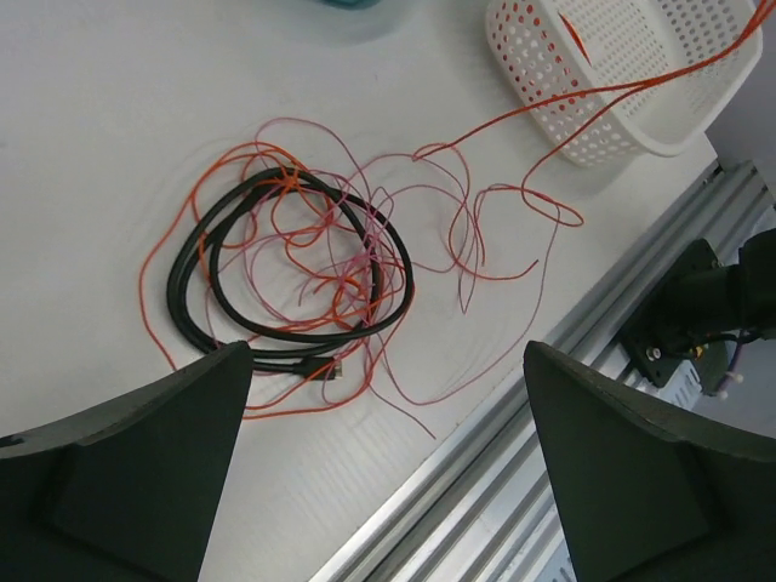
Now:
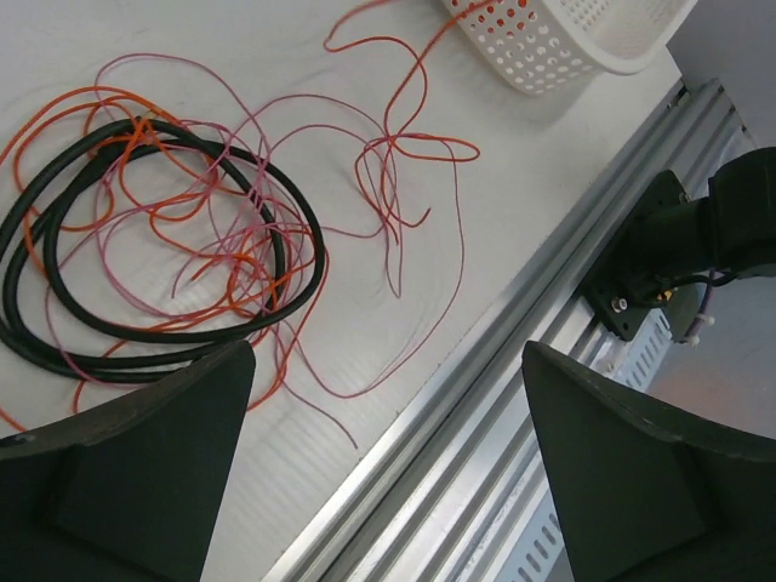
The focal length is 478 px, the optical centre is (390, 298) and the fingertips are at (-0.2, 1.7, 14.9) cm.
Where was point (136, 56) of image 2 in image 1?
[282, 119]
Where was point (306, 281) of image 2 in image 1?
[395, 306]
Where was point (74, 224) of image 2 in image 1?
[229, 243]
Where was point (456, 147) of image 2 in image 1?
[519, 206]
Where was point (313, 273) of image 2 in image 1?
[402, 300]
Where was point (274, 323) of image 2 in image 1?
[366, 336]
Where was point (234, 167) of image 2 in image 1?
[351, 211]
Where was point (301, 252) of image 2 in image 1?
[392, 281]
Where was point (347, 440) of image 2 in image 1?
[415, 441]
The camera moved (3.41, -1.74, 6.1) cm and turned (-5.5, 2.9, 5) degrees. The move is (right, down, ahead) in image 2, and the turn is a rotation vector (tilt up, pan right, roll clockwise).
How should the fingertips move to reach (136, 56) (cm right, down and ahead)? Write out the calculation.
Match in image 1: (282, 119)
Lens distortion: small
Without the rotation = (282, 119) rotated by (5.5, -2.9, -5) degrees = (233, 74)
Shift in x = 233 − 136 = 97 px
Pixels from centre = 233 − 390 = -157 px
Depth = (focal length × move right − pixels from centre × move ahead) ÷ shift = (478 × 3.41 − (-157) × 6.1) ÷ 97 = (1629.98 − (-957.7)) ÷ 97 = 2587.68 ÷ 97 = 26.7 cm
Right of the camera ≈ -14.4 cm
Down from the camera ≈ -13.7 cm
From the fingertips = (right, down, depth) − fingertips = (-14.4, -13.7, 26.7) − (-0.2, 1.7, 14.9) = (-14.2, -15.4, 11.8) cm
Is that point where the fingertips would close? no
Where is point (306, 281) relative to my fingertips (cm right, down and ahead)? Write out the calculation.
Match in image 1: (395, 306)
Lens distortion: small
Without the rotation = (395, 306) rotated by (5.5, -2.9, -5) degrees = (369, 261)
Shift in x = 369 − 306 = 63 px
Pixels from centre = 369 − 390 = -21 px
Depth = (focal length × move right − pixels from centre × move ahead) ÷ shift = (478 × 3.41 − (-21) × 6.1) ÷ 63 = (1629.98 − (-128.1)) ÷ 63 = 1758.08 ÷ 63 = 27.9 cm
Right of the camera = (x − centre x) × depth ÷ focal length = (306 − 390) × 27.9 ÷ 478 = -4.9 cm
Down from the camera = (y − centre y) × depth ÷ focal length = (281 − 298) × 27.9 ÷ 478 = -1.0 cm
From the fingertips = (right, down, depth) − fingertips = (-4.9, -1.0, 27.9) − (-0.2, 1.7, 14.9) = (-4.7, -2.7, 13.0) cm
Is that point where the fingertips would close? no
